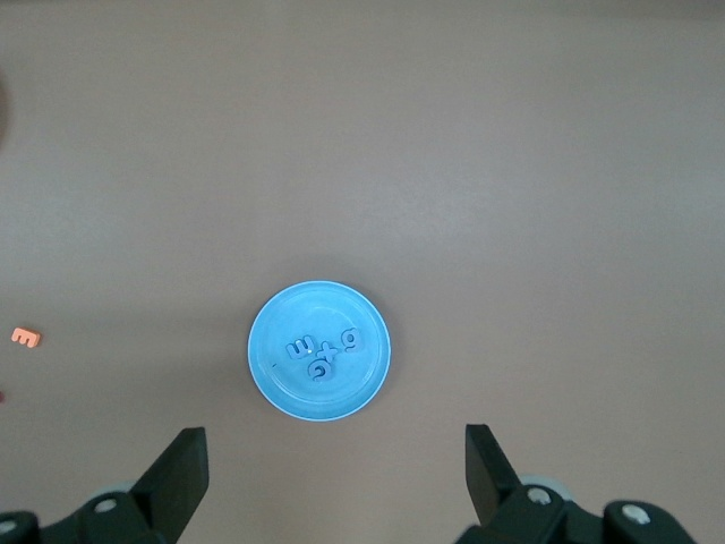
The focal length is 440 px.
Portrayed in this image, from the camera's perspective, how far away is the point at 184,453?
0.424 ft

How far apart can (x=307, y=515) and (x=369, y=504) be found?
94 millimetres

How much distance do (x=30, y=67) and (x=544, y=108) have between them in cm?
72.4

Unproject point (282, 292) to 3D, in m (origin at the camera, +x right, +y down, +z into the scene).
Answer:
(-0.113, 0.026, 0.603)

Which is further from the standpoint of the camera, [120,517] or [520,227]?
[520,227]

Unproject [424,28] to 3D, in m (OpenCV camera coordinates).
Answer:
(0.084, -0.346, 0.615)

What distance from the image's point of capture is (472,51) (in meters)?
0.62

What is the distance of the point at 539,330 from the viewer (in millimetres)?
641

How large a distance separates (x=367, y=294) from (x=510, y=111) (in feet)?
1.09

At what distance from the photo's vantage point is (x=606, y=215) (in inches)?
24.97

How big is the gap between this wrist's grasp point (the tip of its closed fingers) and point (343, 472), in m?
0.53

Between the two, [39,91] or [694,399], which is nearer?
[39,91]

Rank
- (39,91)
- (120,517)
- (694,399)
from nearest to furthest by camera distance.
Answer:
(120,517), (39,91), (694,399)

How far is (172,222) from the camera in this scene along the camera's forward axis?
2.034ft

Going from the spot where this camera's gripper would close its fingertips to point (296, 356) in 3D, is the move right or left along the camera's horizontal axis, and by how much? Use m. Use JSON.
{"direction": "left", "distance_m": 0.087}

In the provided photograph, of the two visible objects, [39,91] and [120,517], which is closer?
[120,517]

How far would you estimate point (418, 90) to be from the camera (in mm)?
619

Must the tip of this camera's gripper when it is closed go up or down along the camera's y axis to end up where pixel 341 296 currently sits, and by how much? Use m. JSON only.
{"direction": "up", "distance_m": 0.028}

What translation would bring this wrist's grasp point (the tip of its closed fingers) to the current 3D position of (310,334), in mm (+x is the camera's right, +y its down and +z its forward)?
(-67, 28, 465)

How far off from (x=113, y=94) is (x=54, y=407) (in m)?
0.46

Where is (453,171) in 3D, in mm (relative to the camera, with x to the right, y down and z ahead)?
(127, -146, 626)

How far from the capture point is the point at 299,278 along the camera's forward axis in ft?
2.06

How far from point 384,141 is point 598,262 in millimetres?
358

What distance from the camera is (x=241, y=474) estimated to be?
0.64 metres

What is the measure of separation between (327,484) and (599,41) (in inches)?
29.67

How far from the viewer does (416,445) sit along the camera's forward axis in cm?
64.5

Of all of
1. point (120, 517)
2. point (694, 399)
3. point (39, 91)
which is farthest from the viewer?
point (694, 399)
